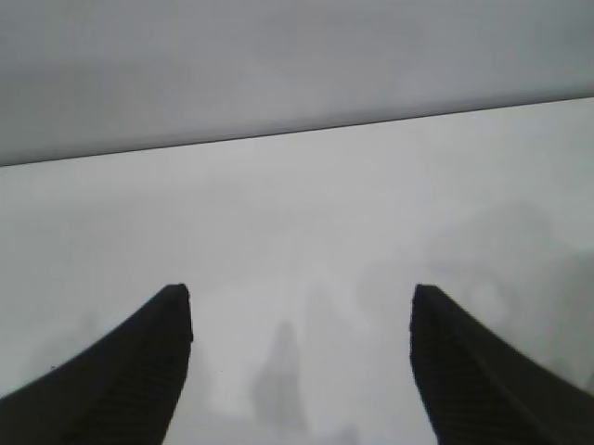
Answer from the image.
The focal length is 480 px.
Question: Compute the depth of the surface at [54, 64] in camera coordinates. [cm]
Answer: Maybe 23.2 cm.

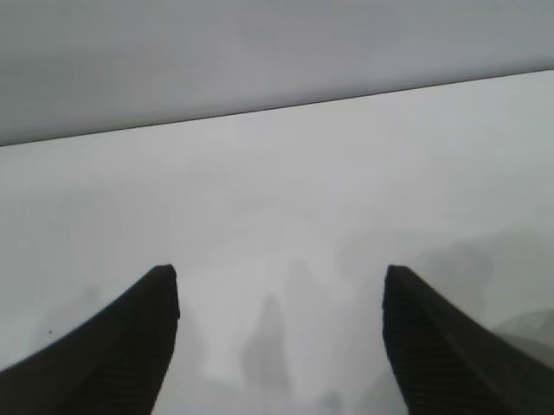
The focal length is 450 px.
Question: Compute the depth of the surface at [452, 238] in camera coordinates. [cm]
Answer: Maybe 29.5 cm.

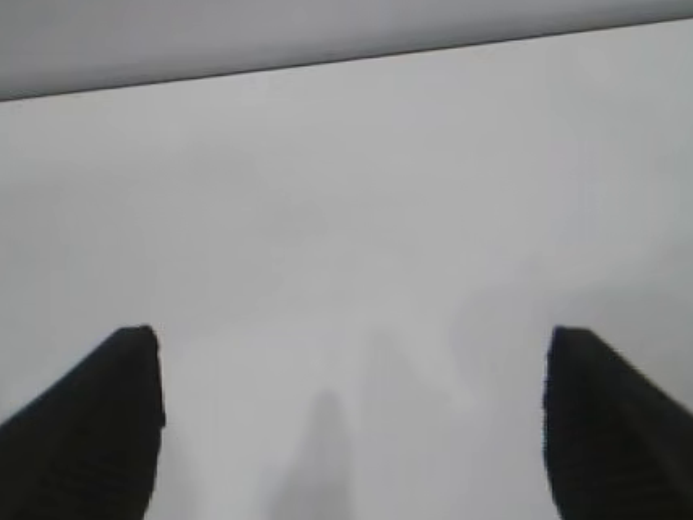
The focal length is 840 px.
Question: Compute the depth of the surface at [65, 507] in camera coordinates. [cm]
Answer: Maybe 8.8 cm.

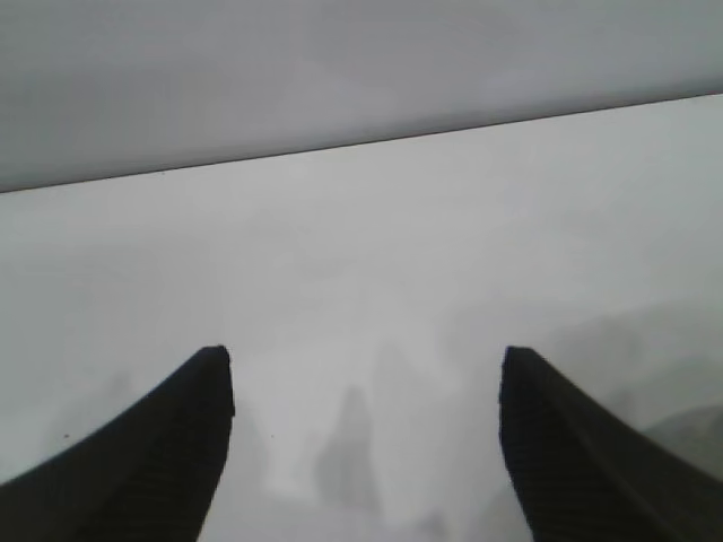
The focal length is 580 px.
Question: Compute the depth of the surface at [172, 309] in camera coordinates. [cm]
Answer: Maybe 25.9 cm.

